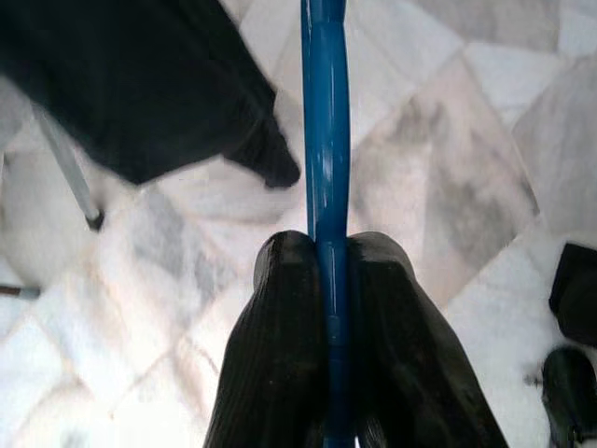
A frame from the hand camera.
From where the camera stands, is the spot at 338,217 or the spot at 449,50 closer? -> The spot at 338,217.
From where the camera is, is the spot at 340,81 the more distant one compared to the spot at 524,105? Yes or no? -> No.
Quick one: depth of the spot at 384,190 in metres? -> 0.668 m.
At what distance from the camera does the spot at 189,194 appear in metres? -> 0.711 m.
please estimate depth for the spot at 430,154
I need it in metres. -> 0.669 m.
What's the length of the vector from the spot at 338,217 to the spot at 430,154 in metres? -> 0.638 m.
